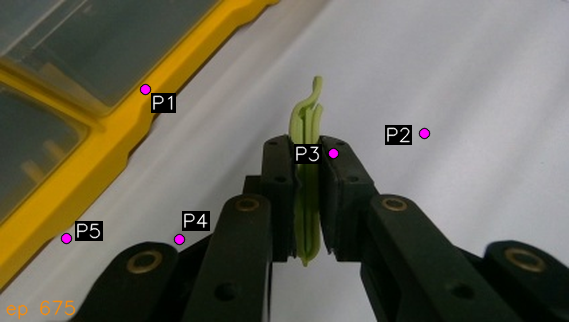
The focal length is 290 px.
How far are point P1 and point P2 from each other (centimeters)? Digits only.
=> 16.0
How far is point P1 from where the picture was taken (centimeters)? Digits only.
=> 15.7
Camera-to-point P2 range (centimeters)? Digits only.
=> 17.1
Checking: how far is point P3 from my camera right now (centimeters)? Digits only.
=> 9.6
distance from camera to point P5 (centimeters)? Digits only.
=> 16.3
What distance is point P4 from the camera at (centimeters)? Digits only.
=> 16.0
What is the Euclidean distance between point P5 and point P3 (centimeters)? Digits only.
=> 16.1
